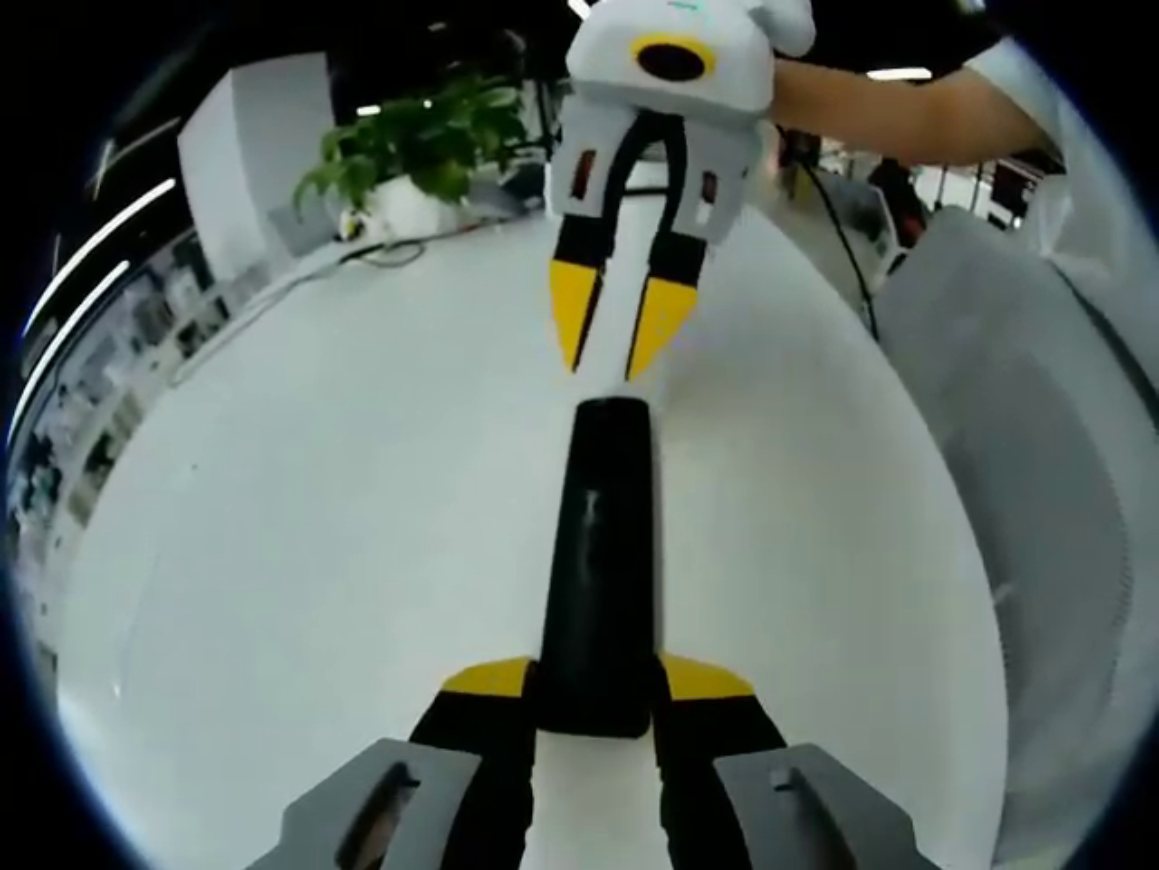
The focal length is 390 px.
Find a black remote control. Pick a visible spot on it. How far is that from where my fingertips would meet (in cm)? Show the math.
Where the fingertips would meet: pixel (592, 615), depth ≈ 12.4 cm
Black remote control: pixel (596, 564), depth ≈ 13.6 cm
Ahead = object depth - fingertip depth = 13.6 - 12.4 = 1.2 cm
Right of the fingertips ≈ 0.1 cm
Down from the fingertips ≈ -1.5 cm
Straight-line distance = √(ahead² + right² + down²) = √(1.2² + 0.1² + (-1.5)²) = 1.9 cm
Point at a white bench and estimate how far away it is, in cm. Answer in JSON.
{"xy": [292, 544], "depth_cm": 16.4}
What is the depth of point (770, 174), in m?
2.027
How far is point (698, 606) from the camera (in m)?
0.140
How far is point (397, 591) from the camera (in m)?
0.148
